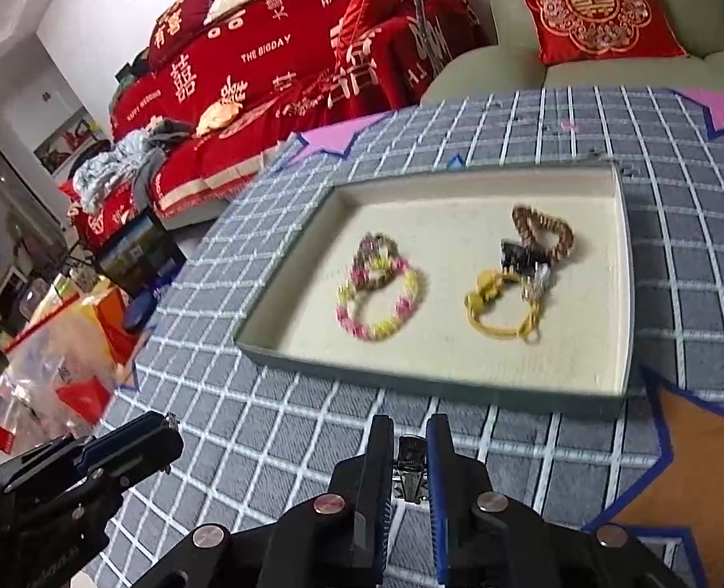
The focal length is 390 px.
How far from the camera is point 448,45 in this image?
1.13m

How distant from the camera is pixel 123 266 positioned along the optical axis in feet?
2.46

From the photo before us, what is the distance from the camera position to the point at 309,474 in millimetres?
248

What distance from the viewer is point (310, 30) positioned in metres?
1.44

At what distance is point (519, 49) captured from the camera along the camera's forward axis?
850 mm

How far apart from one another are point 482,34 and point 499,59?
726 millimetres

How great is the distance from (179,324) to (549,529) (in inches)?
18.63

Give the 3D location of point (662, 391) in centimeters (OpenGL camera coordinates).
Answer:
(17.6, -5.4, -17.7)

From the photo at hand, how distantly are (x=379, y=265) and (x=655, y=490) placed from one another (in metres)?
0.26

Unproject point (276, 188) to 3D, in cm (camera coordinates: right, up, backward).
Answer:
(-13.4, 16.4, -58.6)

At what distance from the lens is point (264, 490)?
25.5 cm

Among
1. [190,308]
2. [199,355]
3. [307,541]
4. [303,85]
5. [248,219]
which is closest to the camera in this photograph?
[307,541]

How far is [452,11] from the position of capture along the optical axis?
1.16 meters

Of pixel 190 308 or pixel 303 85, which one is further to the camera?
pixel 303 85

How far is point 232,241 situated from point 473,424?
0.43 metres

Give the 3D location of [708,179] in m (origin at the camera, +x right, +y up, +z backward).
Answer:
(0.322, 0.121, -0.254)

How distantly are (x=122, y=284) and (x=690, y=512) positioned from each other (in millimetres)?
963

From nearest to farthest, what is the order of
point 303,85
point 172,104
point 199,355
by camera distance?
point 199,355, point 303,85, point 172,104

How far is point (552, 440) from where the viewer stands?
0.19 m

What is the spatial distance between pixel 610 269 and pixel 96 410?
731 mm

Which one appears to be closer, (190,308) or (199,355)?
(199,355)

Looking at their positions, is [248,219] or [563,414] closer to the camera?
[563,414]

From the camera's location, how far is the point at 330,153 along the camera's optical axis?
0.59 m
